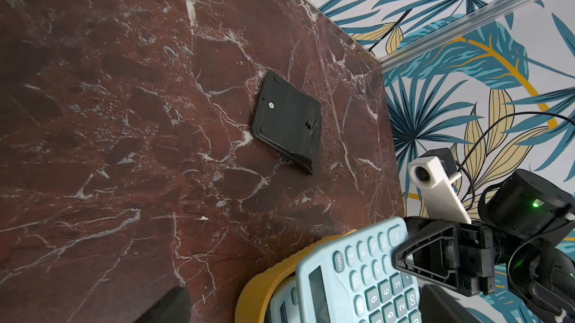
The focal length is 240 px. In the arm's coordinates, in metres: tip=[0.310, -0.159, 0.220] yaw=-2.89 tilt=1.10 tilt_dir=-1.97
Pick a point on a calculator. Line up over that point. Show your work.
Calculator: pixel (361, 322)
Spot straight below the gripper: (133, 268)
Gap right in the image ≈ 0.138 m
Gap up in the image ≈ -0.043 m
Image right, in the arm's axes = (cos(yaw), sin(yaw)) = (cos(-2.89), sin(-2.89)) = (-0.969, -0.249)
Image up, in the arm's axes = (-sin(yaw), cos(yaw)) = (0.249, -0.969)
Move = gap right × image right + gap up × image up = 0.138 × (-0.969, -0.249) + (-0.043) × (0.249, -0.969) = (-0.144, 0.007) m
Goal = tip + move = (0.310, -0.159) + (-0.144, 0.007) = (0.166, -0.152) m
Distance to move = √((-0.144)² + 0.007²) = 0.144 m
Lined up before the move (within 0.02 m)? 0.144 ≥ 0.02, so no
